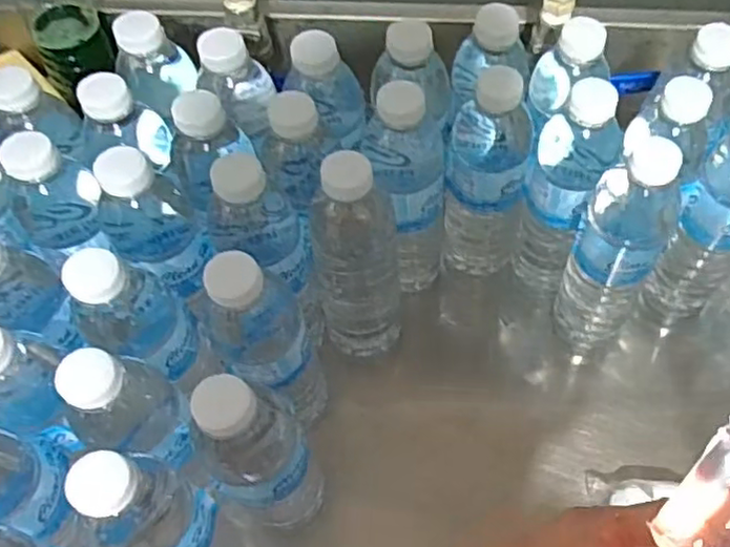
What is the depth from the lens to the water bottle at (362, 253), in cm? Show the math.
Edge pixels: (345, 150), (364, 357)
Real size across the line of sight ≈ 15.4 cm
Size in the image = √((364 − 345)² + (357 − 150)²) = 208 px
Focal length ≈ 680 px
Depth = focal length × real size ÷ size in the image = 680 × 15.4 ÷ 208 = 50.3 cm
